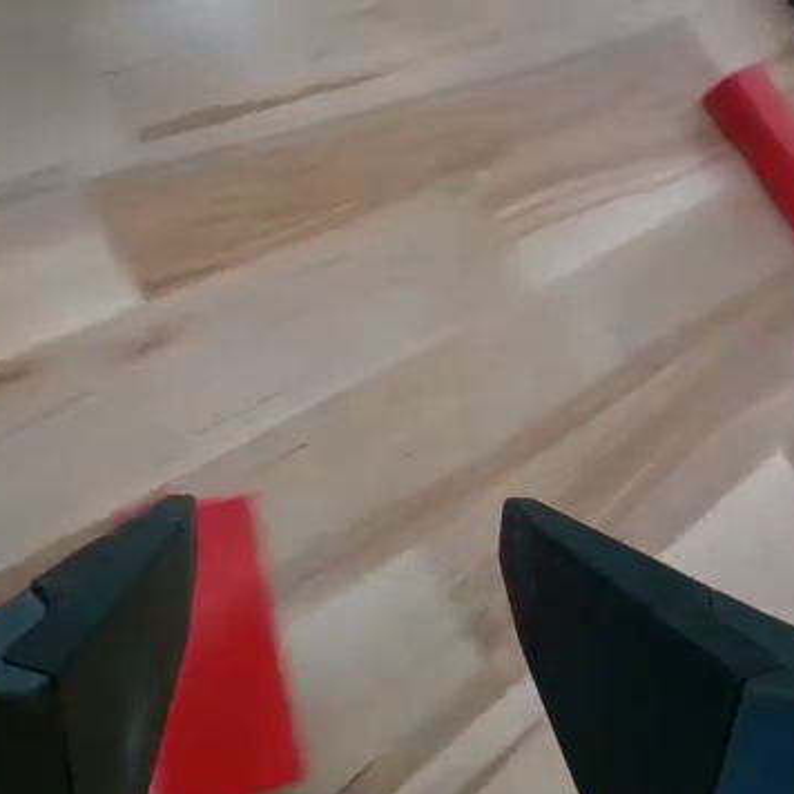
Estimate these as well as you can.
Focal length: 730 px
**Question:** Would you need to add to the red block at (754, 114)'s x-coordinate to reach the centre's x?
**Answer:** no

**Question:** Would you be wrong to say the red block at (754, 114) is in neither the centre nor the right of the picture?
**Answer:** yes

